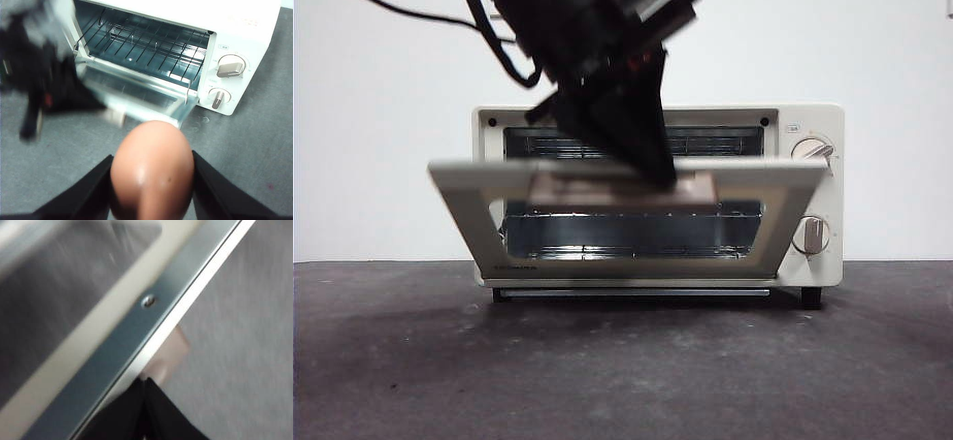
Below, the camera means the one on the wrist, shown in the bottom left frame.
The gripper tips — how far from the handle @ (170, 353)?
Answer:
1.6 centimeters
